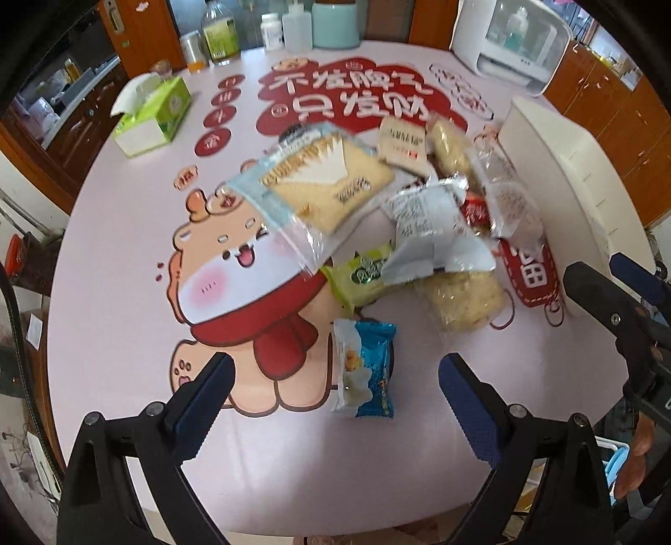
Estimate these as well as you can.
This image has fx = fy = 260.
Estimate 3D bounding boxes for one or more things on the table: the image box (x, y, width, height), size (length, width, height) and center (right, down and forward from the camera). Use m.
blue snack packet: [333, 319, 63, 99]; [0.076, 0.049, 0.022]; [0.022, 0.076, 0.194] m

